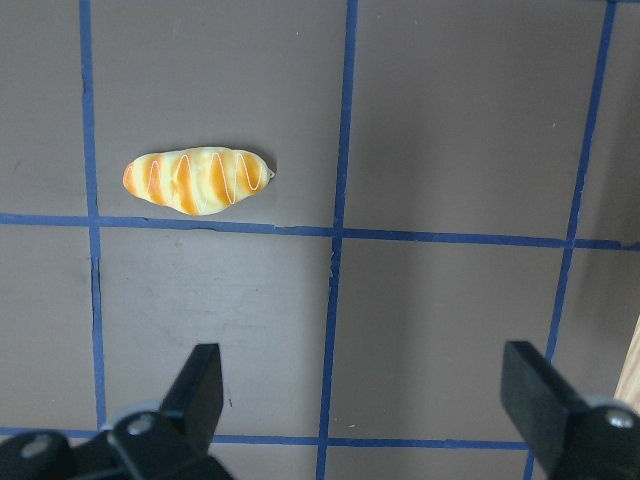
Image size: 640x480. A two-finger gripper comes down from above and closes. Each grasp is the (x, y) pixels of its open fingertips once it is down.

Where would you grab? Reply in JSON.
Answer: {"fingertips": [[195, 136], [205, 223]]}

